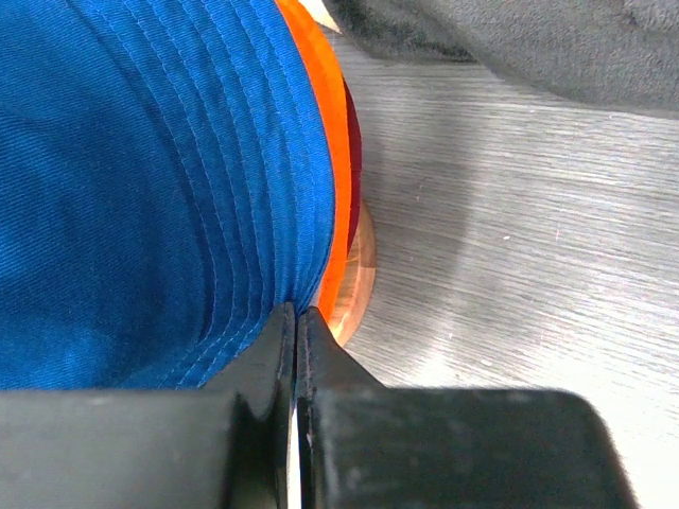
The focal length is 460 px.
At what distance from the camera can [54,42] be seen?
0.10 metres

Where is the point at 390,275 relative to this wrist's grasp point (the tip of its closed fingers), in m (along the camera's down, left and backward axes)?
(-0.008, -0.044, -0.118)

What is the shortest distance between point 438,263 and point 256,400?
7.64 inches

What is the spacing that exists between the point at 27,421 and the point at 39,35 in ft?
0.33

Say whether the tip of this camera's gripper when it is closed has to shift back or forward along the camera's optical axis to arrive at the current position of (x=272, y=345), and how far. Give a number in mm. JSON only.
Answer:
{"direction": "back", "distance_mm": 44}

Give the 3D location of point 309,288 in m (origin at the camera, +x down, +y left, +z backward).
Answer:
(0.010, 0.009, -0.134)

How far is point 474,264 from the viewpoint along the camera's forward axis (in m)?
0.25

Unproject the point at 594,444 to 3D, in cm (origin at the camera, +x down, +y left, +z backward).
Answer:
(1.3, -1.8, -3.3)

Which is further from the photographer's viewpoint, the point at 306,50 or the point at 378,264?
the point at 378,264

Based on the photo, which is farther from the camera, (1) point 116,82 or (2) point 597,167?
(2) point 597,167

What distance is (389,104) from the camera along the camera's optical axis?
0.27m

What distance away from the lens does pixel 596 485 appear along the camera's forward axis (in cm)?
3.2

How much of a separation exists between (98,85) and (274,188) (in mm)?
51

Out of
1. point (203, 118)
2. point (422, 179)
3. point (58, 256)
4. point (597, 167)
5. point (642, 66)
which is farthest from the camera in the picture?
point (422, 179)

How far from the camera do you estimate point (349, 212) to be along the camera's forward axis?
139mm

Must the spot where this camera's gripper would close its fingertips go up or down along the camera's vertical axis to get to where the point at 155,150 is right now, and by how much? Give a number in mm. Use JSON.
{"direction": "up", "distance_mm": 46}

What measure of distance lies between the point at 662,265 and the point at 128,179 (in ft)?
0.71

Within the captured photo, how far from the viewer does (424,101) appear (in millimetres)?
265

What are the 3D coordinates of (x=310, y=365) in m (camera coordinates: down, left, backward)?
(0.022, 0.006, -0.093)

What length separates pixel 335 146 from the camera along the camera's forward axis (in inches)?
5.30

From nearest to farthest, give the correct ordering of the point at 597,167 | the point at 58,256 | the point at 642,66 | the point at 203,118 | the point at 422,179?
1. the point at 58,256
2. the point at 203,118
3. the point at 642,66
4. the point at 597,167
5. the point at 422,179

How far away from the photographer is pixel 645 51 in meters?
0.16

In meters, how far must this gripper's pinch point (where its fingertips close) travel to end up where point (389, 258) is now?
0.13

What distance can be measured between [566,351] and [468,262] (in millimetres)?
62

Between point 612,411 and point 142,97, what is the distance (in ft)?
0.75

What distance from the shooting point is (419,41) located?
246mm
